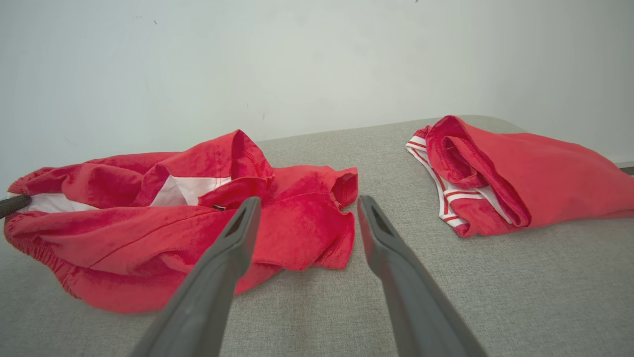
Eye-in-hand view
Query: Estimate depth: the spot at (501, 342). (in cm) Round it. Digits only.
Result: 15
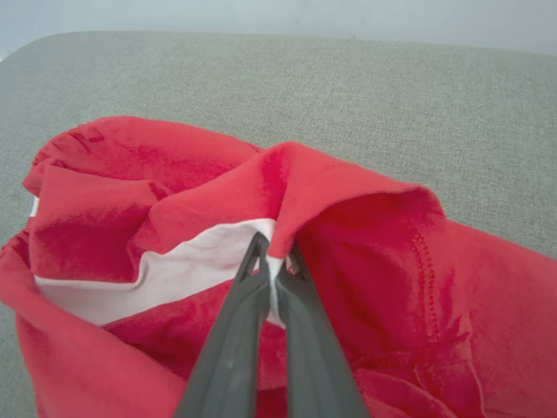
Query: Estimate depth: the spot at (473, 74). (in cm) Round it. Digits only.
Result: 23
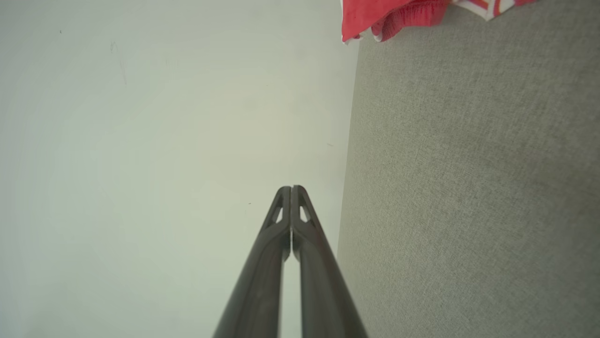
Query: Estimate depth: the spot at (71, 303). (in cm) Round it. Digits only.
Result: 62
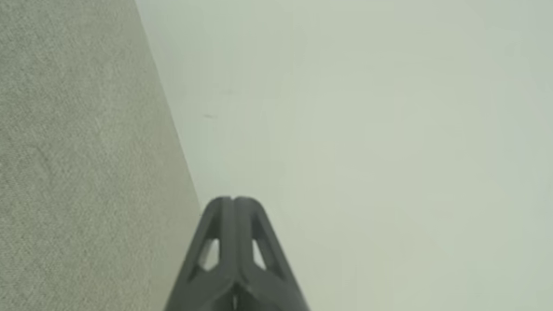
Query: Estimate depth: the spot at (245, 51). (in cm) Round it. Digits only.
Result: 62
